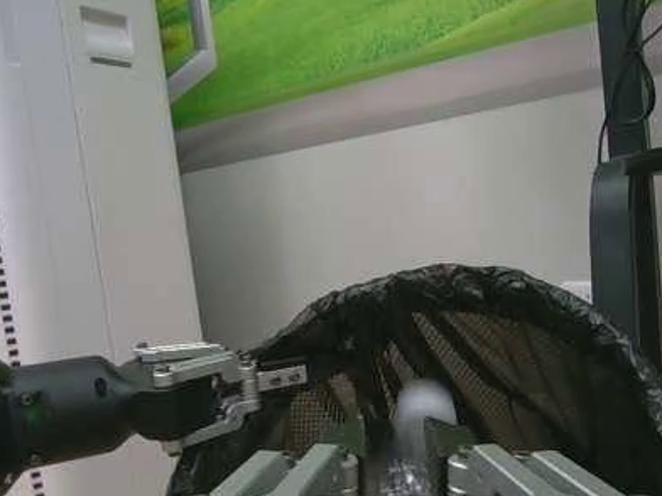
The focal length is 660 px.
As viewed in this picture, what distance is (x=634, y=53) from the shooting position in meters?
0.690

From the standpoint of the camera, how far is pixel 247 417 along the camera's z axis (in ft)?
1.133

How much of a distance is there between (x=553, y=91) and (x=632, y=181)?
1.017ft

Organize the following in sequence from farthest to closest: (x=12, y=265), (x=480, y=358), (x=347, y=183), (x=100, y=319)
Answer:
1. (x=347, y=183)
2. (x=100, y=319)
3. (x=12, y=265)
4. (x=480, y=358)

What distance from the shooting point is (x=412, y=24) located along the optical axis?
1025 mm

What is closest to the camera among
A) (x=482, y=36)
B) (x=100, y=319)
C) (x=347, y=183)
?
(x=100, y=319)

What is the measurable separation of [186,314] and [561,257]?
1.822 ft

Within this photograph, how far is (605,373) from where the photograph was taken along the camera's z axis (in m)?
0.280

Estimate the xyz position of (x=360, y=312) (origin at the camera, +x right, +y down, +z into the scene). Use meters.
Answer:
(0.016, 0.036, 0.360)

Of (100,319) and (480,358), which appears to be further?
(100,319)

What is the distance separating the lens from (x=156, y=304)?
0.957m

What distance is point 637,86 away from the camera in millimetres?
715

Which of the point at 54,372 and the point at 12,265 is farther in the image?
the point at 12,265

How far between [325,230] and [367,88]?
0.252 m

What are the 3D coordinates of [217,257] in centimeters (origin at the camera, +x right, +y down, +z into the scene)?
(-22.5, 2.0, 133.3)

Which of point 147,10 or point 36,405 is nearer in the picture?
point 36,405

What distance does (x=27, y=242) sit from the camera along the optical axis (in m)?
0.804

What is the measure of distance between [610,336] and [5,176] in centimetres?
72.8

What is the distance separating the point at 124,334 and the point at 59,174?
22.5cm

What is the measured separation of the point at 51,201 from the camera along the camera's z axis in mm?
834

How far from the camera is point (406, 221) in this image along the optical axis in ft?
3.512

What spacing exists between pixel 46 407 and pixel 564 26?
825 mm

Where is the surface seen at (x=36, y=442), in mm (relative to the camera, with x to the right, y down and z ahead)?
(-134, 89, 302)
